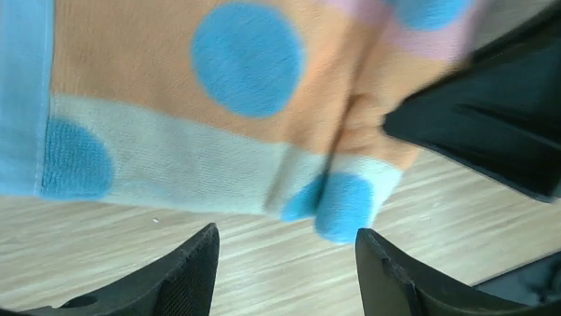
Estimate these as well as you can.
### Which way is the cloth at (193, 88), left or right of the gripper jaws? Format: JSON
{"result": "left"}

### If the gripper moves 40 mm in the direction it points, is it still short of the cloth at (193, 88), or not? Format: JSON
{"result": true}

